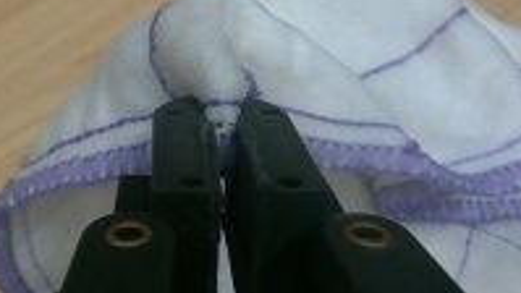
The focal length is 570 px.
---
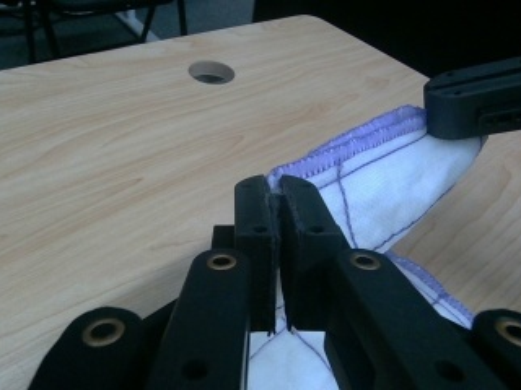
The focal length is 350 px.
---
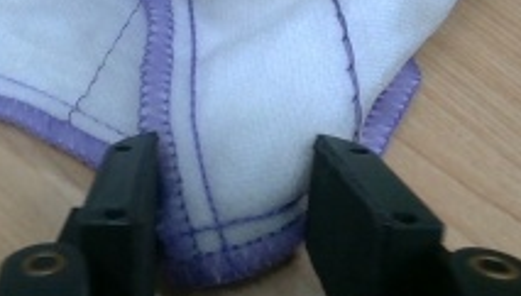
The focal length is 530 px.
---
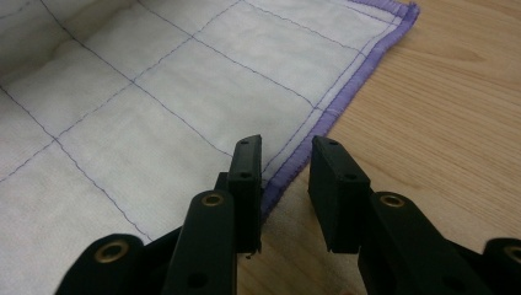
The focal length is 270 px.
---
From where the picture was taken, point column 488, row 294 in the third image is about 6.5 cm away.
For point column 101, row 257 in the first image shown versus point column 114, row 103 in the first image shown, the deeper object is point column 114, row 103 in the first image shown.
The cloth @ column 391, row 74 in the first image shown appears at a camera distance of 13.7 cm.
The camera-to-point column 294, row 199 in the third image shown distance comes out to 9.6 cm.
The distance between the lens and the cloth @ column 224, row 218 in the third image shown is 8.9 cm.
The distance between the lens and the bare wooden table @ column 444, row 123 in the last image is 12.7 cm.
